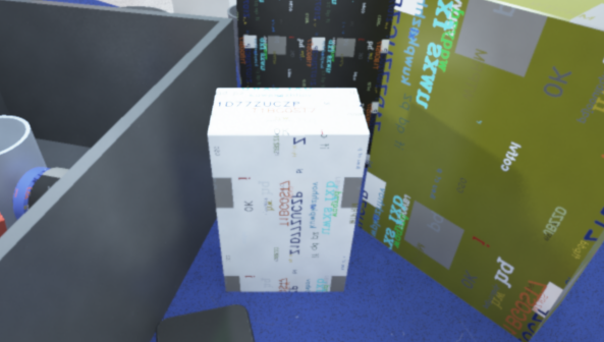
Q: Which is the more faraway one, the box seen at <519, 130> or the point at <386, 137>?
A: point at <386, 137>
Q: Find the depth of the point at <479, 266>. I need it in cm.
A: 35.1
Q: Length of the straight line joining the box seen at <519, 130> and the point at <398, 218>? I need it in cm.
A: 13.7
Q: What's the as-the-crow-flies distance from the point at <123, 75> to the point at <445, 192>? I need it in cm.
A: 33.2
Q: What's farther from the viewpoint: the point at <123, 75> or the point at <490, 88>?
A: point at <123, 75>
